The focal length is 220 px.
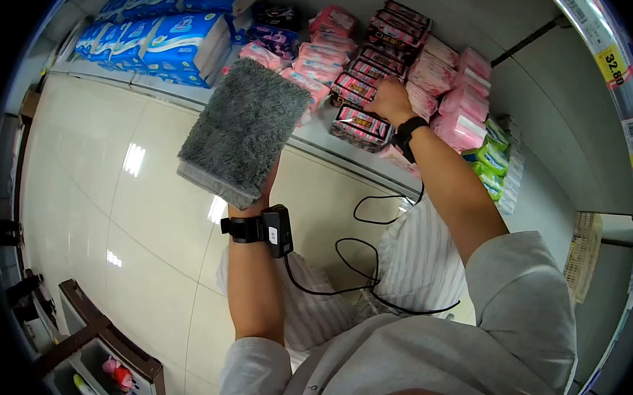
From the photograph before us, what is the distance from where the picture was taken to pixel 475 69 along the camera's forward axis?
0.39 metres

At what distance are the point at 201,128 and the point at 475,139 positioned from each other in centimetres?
51.2

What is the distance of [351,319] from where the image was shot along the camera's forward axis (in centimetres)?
46.2

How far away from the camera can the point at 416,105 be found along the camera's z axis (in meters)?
0.49

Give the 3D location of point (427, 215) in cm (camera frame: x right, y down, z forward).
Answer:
(20.4, 3.3, 37.3)

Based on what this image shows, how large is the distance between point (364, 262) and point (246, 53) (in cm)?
77.6

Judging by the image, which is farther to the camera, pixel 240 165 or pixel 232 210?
pixel 232 210

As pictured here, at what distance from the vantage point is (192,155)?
0.803 feet

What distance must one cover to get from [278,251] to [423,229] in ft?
0.86

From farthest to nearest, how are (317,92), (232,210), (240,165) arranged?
(317,92) → (232,210) → (240,165)

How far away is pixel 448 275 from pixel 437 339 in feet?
0.63

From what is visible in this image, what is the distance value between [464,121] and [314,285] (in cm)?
46.9

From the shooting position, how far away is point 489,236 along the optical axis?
221mm

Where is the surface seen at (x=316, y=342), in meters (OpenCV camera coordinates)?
(-0.005, 0.302, 0.391)

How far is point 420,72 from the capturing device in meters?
0.42

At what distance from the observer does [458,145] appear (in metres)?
0.42

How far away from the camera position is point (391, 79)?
1.316ft

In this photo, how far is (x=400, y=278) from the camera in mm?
412

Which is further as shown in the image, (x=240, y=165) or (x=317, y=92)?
(x=317, y=92)

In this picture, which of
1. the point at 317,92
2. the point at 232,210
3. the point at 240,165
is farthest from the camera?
the point at 317,92

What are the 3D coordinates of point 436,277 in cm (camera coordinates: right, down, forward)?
(22.7, 15.3, 35.8)

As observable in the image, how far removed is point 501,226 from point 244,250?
36.8 centimetres
